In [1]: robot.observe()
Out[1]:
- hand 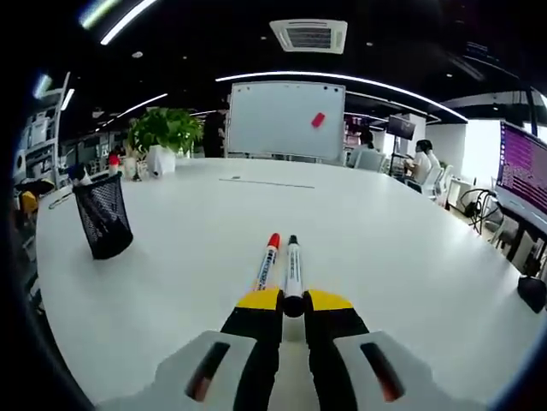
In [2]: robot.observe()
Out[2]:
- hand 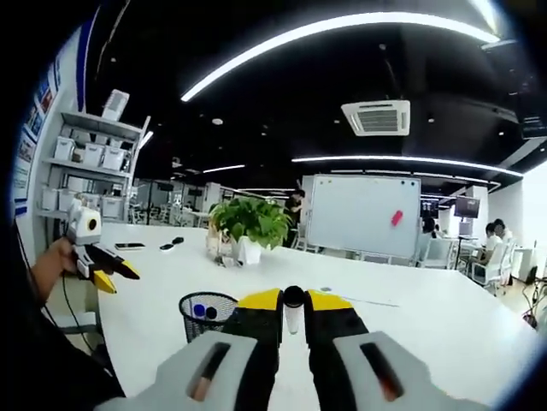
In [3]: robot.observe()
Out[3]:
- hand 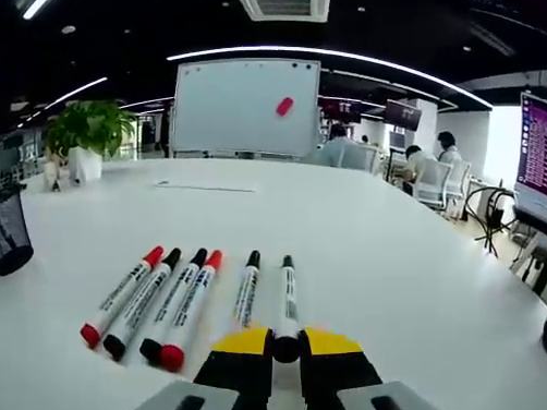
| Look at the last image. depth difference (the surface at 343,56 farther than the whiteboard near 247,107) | 242 centimetres |
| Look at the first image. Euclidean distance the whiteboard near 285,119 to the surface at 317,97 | 30 centimetres |
